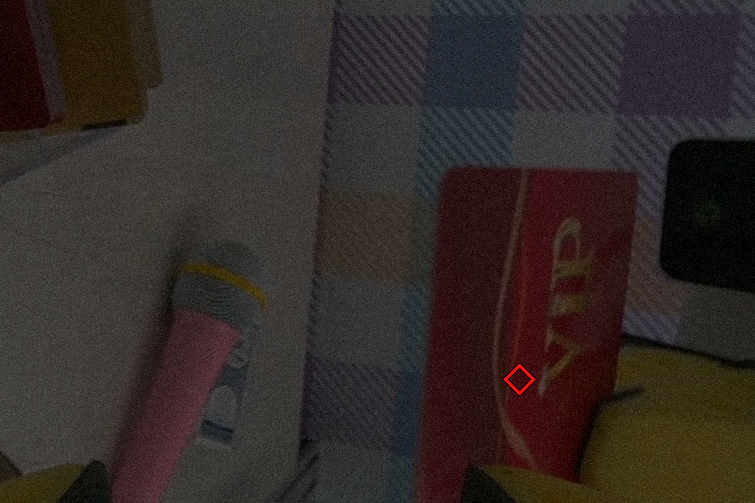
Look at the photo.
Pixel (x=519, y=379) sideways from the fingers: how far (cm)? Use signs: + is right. 3.7
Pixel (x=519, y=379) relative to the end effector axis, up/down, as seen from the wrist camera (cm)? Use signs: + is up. 0.6
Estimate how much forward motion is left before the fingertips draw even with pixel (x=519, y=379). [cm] 1.9
